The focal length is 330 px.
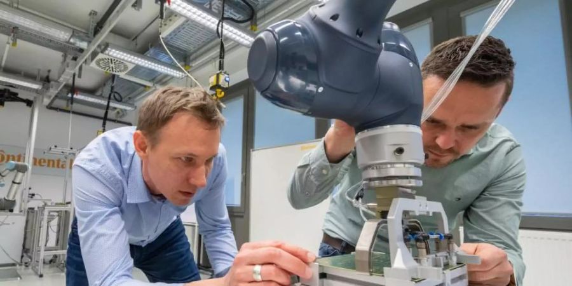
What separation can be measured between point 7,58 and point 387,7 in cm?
615

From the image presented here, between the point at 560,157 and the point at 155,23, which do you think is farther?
the point at 155,23

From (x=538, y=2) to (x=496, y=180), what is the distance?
6.74 feet

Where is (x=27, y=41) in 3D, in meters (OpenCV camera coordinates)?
(-3.19, -1.25, 4.05)

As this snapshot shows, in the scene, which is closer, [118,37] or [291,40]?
[291,40]

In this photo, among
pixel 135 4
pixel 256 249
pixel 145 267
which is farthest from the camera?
pixel 135 4

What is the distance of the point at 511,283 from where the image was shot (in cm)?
63

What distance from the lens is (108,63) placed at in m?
3.75

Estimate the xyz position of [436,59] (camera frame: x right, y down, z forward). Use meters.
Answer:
(0.35, -0.19, 0.75)

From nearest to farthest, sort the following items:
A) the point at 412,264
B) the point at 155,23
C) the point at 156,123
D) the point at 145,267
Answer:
the point at 412,264 < the point at 156,123 < the point at 145,267 < the point at 155,23

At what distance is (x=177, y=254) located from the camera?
1438 mm

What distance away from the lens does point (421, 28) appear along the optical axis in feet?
9.41

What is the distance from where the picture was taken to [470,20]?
2555 millimetres

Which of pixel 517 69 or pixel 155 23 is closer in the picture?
pixel 517 69

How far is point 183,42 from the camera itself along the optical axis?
12.8 feet

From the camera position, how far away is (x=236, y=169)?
4777 mm

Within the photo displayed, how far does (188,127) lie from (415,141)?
0.68 m

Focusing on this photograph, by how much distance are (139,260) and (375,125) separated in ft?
4.31

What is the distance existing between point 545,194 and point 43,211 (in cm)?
543

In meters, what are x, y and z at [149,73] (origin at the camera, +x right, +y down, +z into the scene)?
(-1.86, -0.94, 4.43)

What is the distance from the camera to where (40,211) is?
452 cm

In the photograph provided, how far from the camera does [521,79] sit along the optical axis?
221 centimetres

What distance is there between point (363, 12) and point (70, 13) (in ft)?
14.6
